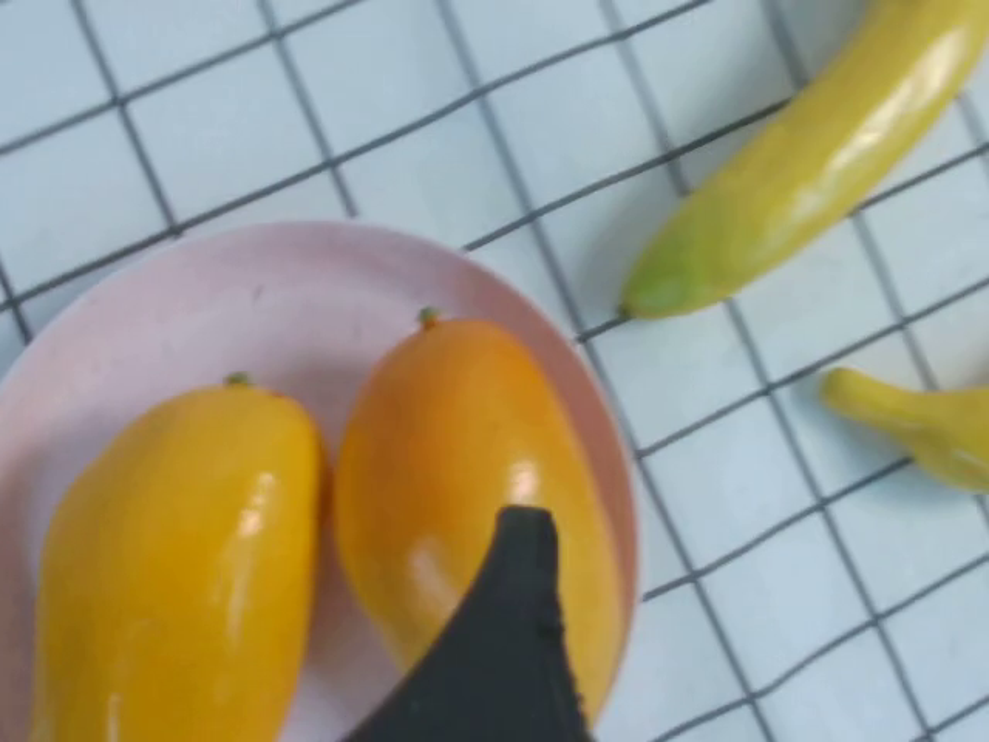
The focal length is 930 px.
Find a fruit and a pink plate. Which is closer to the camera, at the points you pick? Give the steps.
Fruit: pixel (180, 552), depth ≈ 20.7 cm
Pink plate: pixel (297, 305), depth ≈ 26.8 cm
Comparison: 20.7 < 26.8
Answer: fruit
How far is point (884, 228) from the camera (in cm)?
28.5
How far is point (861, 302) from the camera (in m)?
0.284
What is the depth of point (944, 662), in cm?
28.0
